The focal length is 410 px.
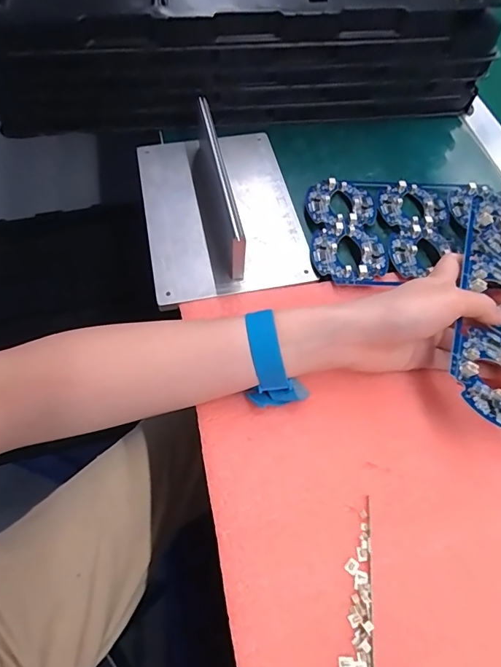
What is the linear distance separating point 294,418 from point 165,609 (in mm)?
606

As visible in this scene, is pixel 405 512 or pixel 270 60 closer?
pixel 405 512

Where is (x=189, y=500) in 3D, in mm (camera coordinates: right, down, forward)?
(-80, 216, 535)

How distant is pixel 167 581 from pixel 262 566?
1.847ft

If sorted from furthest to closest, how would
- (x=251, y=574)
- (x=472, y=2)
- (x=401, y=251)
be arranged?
(x=472, y=2), (x=401, y=251), (x=251, y=574)

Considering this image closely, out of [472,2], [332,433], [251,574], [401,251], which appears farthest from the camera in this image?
[472,2]

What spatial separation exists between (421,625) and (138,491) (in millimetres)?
309

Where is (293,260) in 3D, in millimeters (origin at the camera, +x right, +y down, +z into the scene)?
(38, -65, 367)

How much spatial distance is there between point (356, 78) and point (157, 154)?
0.230m

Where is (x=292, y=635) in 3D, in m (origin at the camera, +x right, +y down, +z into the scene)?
(0.024, 0.171, 0.236)

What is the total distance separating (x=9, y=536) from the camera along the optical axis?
43.1 cm

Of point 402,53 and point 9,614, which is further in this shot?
point 402,53

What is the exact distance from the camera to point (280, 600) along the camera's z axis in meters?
0.243

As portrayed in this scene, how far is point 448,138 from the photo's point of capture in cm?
50.8

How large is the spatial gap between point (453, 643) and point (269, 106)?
0.486 m

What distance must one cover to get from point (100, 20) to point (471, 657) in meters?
0.554

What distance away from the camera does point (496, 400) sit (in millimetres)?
273

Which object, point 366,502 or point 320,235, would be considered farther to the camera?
point 320,235

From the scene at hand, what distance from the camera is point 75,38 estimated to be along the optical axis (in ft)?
1.253

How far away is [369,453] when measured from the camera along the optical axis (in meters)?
0.288

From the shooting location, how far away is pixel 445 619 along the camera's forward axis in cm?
24.4

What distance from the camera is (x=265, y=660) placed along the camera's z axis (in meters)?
0.230

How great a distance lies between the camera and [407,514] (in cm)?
27.2
